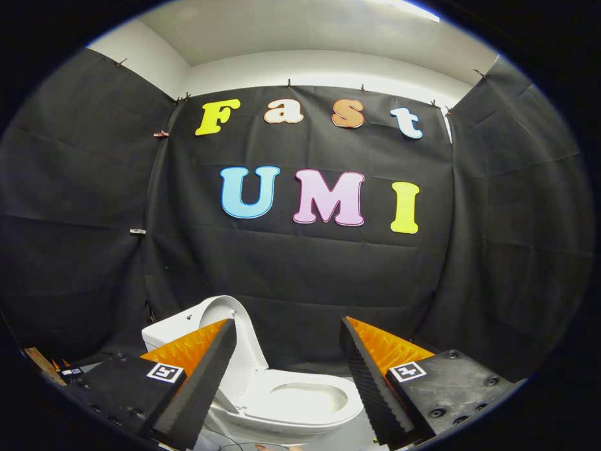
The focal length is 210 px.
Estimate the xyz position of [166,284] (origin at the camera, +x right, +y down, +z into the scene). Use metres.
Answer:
(-0.752, 0.373, 0.980)

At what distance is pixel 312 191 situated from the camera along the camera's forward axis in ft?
3.385

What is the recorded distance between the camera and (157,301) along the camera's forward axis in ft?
3.101

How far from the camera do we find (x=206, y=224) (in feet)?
3.303

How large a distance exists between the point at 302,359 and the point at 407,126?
1.655 metres

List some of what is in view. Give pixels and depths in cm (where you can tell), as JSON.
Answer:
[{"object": "white toilet", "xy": [286, 399]}, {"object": "tank", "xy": [171, 331], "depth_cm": 36.1}]

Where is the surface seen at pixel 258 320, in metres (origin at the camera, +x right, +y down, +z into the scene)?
(-0.198, 0.516, 0.903)

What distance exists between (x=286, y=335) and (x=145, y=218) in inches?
42.10

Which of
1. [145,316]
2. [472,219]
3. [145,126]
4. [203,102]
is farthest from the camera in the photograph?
[203,102]

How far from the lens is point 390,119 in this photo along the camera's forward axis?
1130 millimetres

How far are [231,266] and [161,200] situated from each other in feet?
2.105

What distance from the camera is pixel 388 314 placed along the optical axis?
0.902 m

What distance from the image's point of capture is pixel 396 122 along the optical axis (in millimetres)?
1121

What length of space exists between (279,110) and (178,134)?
770 millimetres

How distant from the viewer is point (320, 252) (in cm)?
95.4

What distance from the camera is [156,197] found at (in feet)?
3.456

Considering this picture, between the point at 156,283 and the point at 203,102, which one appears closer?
the point at 156,283

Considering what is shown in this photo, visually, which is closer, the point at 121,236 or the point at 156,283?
the point at 121,236
